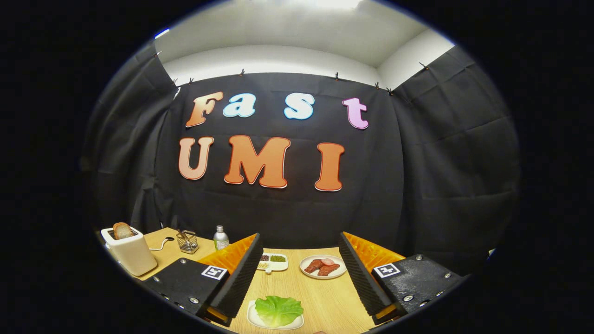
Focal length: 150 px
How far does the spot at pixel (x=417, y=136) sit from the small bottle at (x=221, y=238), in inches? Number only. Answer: 50.0
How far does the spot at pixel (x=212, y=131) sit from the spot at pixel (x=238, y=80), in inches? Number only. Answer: 21.0
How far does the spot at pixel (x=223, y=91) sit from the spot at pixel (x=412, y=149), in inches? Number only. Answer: 57.1
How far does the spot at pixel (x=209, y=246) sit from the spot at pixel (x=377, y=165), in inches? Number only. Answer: 43.9
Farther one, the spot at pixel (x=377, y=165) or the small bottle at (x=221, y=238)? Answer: spot at pixel (x=377, y=165)
